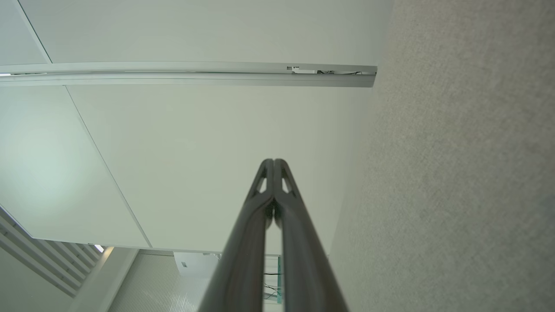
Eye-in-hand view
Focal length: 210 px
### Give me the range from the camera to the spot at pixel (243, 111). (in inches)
28.5

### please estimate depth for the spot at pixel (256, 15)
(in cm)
56.3

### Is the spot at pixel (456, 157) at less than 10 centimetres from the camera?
Nope.

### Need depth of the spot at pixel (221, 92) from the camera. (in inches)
27.3

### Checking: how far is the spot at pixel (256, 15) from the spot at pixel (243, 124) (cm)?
33.2

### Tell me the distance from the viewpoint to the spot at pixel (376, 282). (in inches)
11.7

